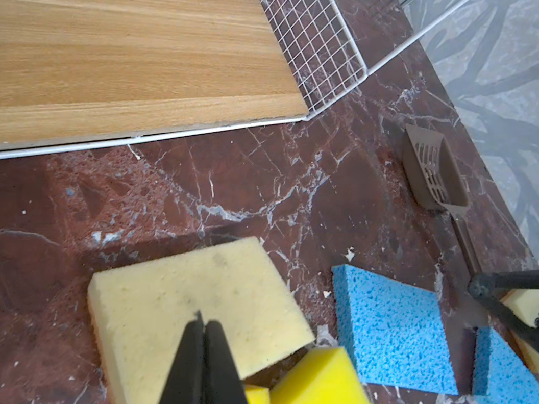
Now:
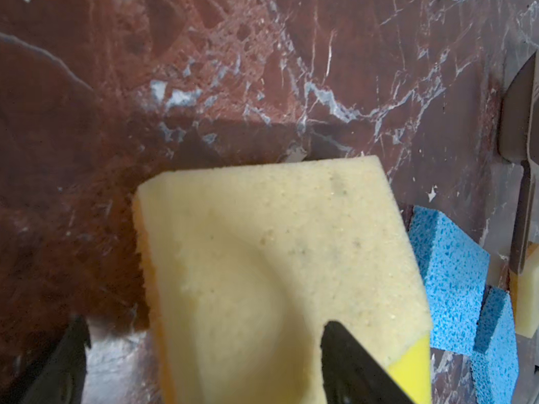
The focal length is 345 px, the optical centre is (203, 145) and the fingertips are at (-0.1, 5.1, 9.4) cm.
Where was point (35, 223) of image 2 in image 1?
[36, 320]
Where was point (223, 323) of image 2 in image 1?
[131, 341]
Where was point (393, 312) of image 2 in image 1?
[270, 331]
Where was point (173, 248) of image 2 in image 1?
[101, 308]
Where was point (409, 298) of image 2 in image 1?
[287, 321]
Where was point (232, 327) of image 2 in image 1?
[137, 343]
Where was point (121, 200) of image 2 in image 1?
[83, 301]
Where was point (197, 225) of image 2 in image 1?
[115, 295]
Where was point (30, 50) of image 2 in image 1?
[27, 235]
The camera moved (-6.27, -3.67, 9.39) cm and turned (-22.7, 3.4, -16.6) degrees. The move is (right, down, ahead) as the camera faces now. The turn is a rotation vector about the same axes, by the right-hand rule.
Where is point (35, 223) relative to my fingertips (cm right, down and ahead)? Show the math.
Match in image 1: (36, 320)
Lens distortion: small, but non-square pixels can throw off triangulation
Depth ≈ 9.1 cm
Right of the camera ≈ -4.4 cm
Down from the camera ≈ 1.9 cm
From the fingertips = (right, down, depth) − fingertips = (-4.4, 1.9, 9.1) − (-0.1, 5.1, 9.4) = (-4.3, -3.2, -0.3) cm
Would the fingertips close on that exact spot? no
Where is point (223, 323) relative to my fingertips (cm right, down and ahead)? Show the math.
Match in image 1: (131, 341)
Lens distortion: small
Without the rotation = (131, 341) rotated by (22.7, -3.4, 16.6) degrees = (89, 163)
Parallax in y = 163 − 323 = -160 px
Pixels from centre = 163 − 145 = 18 px
Depth = (focal length × move down − pixels from centre × move ahead) / parallax = (345 × (-3.67) − 18 × 9.39) / (-160) = (-1266.15 − 169.02) / (-160) = -1435.17 / (-160) = 9.0 cm
Right of the camera ≈ 0.5 cm
Down from the camera ≈ 4.4 cm
From the fingertips = (right, down, depth) − fingertips = (0.5, 4.4, 9.0) − (-0.1, 5.1, 9.4) = (0.6, -0.7, -0.4) cm
Would the fingertips close on that exact spot? yes
